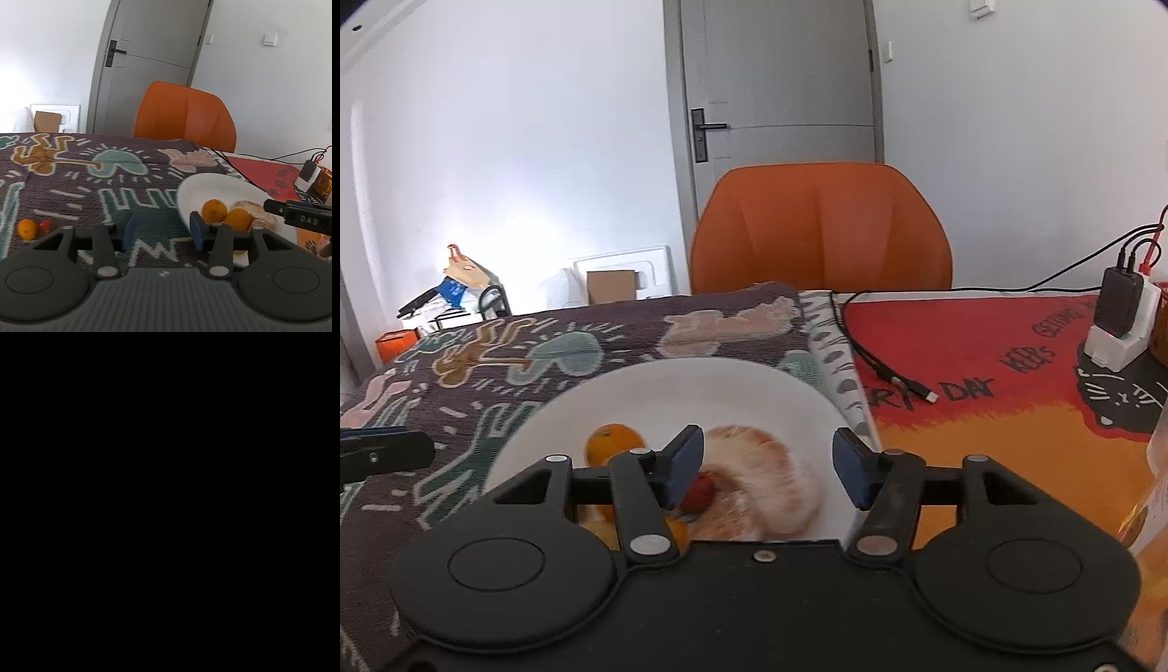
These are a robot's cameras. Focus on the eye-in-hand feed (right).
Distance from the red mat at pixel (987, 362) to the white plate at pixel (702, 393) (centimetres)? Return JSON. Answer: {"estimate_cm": 26.0}
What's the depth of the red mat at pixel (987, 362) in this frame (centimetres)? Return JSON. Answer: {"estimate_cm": 32.1}
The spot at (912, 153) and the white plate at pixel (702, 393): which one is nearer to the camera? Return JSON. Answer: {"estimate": "white plate at pixel (702, 393)"}
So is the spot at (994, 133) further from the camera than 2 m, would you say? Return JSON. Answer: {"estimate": false}
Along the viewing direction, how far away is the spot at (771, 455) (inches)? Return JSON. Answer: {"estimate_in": 7.8}
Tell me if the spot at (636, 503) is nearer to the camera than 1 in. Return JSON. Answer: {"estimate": false}
